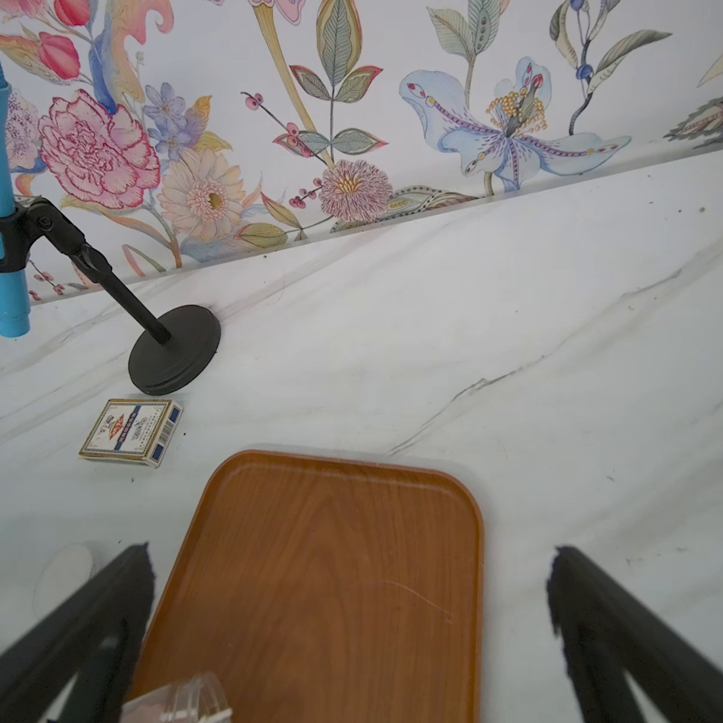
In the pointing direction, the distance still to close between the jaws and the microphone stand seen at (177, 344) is 14 inches.
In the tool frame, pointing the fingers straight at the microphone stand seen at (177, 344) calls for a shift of 8 inches left and 4 inches down.
